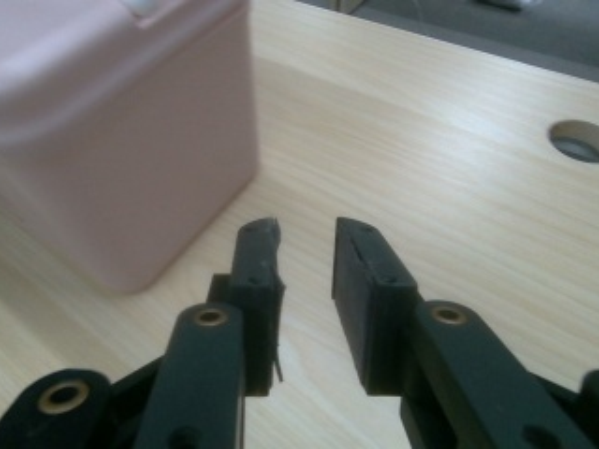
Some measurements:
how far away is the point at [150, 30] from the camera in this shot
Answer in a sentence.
It's 16.3 cm away.
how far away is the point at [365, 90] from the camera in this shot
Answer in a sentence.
It's 37.2 cm away.
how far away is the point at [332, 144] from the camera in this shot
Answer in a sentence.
It's 33.0 cm away.
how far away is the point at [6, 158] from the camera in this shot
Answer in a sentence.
It's 14.1 cm away.
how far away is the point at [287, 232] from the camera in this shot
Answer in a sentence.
It's 27.7 cm away.
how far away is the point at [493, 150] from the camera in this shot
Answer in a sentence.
It's 32.2 cm away.
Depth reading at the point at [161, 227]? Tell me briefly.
Roughly 23.1 cm from the viewpoint.
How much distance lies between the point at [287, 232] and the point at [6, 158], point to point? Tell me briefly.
Estimated: 17.1 cm.
